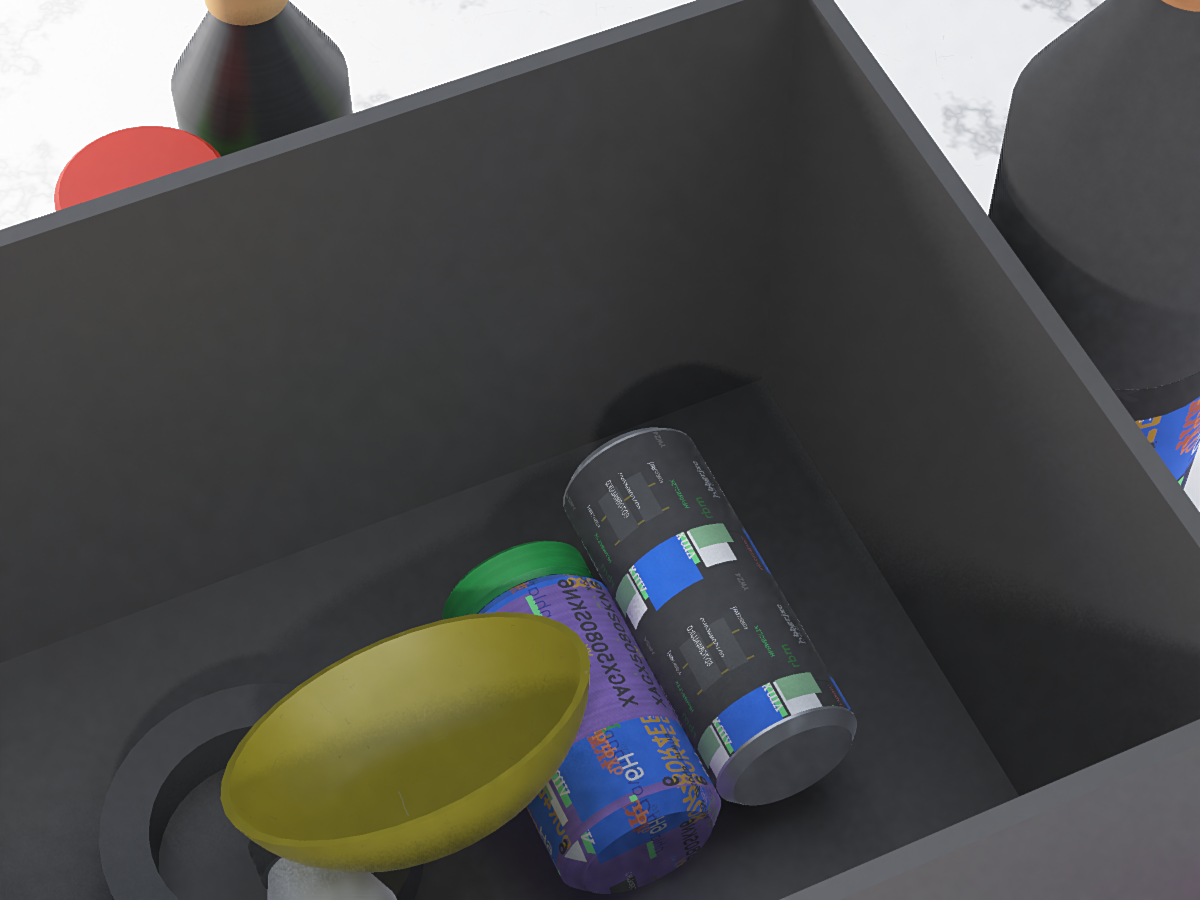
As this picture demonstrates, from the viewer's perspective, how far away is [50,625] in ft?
3.02

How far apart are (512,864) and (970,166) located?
0.38 m

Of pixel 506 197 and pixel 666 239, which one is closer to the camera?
pixel 506 197

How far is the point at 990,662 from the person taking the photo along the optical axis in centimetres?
87.6

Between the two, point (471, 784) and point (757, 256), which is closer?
point (471, 784)

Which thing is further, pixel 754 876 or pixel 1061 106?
pixel 754 876

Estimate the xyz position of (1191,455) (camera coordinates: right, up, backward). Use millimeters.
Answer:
(204, -2, -871)

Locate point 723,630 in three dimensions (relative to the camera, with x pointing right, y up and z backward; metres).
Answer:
(0.042, -0.061, -0.851)

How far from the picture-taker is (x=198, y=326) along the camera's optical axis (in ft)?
2.71

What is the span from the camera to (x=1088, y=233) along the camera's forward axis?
75.6cm

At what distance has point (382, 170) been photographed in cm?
80.6

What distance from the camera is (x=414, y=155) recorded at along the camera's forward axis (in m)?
0.81

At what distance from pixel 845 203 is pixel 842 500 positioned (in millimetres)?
149

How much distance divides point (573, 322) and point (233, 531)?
0.480 ft

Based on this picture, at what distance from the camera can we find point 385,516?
37.81 inches

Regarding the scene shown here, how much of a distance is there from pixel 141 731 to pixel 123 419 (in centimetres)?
12.8

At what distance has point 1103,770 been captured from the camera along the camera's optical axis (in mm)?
658
